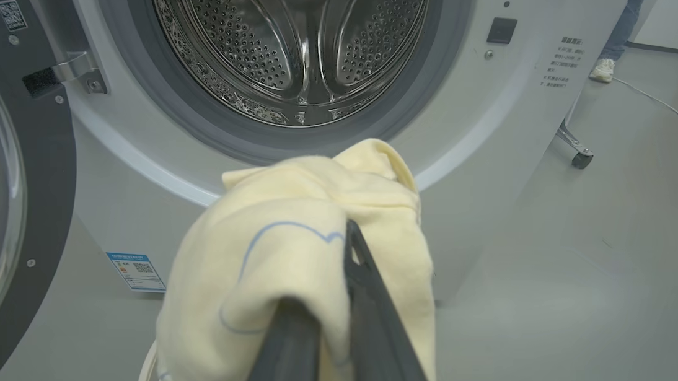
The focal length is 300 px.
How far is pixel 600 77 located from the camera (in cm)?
186.1

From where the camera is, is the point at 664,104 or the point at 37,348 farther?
the point at 664,104

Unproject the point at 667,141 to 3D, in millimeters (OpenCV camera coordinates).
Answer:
(1459, -220, 1298)

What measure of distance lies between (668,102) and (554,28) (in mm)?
2258

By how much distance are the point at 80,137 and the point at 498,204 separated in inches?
20.56

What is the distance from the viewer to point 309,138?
1.254 feet

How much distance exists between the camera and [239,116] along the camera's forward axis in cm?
37.7

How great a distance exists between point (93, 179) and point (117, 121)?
0.293 ft

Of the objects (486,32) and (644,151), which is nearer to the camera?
(486,32)

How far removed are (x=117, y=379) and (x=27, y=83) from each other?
18.09 inches

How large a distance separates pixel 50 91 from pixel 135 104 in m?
0.08

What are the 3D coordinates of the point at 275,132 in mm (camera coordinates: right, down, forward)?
(-80, -73, 385)

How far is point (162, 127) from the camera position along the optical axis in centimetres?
34.9

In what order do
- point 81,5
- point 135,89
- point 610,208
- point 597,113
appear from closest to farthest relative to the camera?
point 81,5, point 135,89, point 610,208, point 597,113

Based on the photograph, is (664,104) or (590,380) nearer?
(590,380)

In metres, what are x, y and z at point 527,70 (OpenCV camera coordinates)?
(0.187, -0.119, 0.302)

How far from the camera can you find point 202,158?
37.9 cm

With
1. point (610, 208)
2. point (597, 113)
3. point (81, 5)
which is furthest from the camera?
point (597, 113)

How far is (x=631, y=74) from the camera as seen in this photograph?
2082mm

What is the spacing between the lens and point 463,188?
0.39 m

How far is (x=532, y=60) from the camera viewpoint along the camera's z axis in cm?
29.6

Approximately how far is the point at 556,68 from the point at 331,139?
24.2 centimetres

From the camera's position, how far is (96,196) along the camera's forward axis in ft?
1.27
